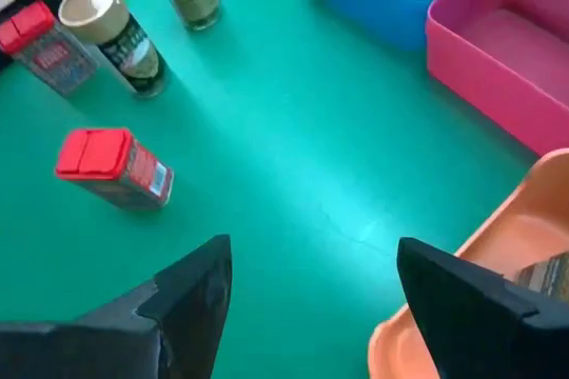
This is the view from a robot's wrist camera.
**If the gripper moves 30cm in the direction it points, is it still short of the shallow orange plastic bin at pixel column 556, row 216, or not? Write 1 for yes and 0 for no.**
0

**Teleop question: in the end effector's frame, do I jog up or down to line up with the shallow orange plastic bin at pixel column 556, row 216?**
Down.

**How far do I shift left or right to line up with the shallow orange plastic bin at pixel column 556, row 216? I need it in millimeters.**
200mm to the right.

